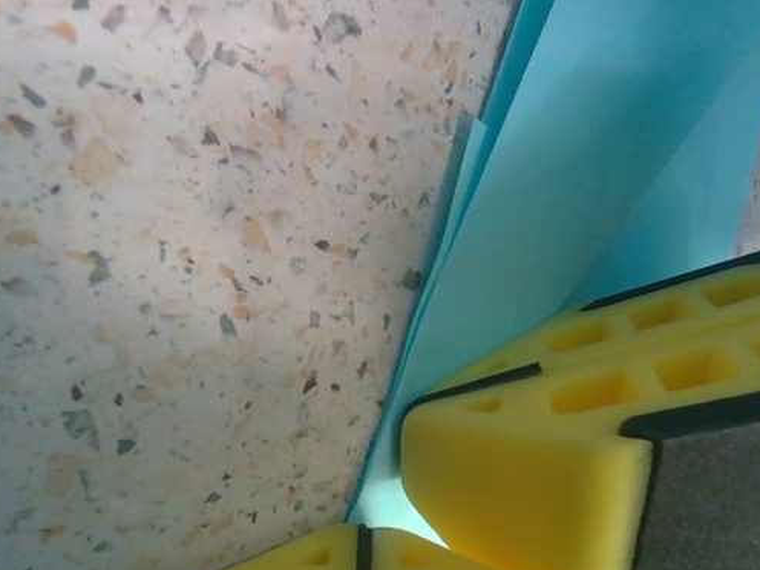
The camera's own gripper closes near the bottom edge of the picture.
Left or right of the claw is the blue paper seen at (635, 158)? right
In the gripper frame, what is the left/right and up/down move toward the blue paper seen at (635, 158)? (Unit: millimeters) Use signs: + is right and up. (51, 52)
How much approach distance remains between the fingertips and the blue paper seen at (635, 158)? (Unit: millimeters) 51
